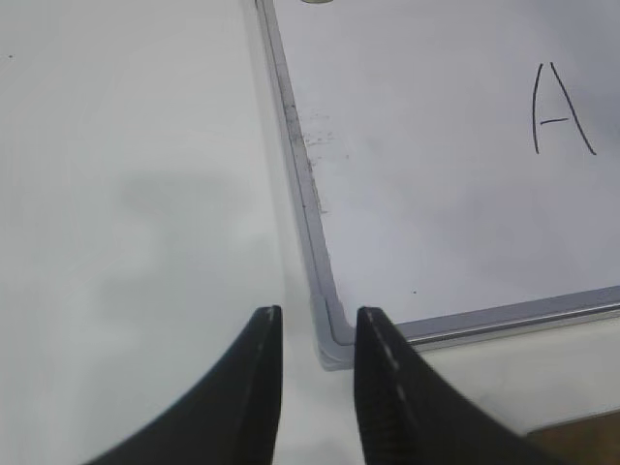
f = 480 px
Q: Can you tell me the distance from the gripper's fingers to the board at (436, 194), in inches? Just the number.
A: 10.4
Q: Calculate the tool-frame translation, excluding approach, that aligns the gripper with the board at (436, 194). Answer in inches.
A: 3.6 to the right, then 1.6 down
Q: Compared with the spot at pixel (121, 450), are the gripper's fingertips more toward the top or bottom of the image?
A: top
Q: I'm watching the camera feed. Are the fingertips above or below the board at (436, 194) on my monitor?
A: below
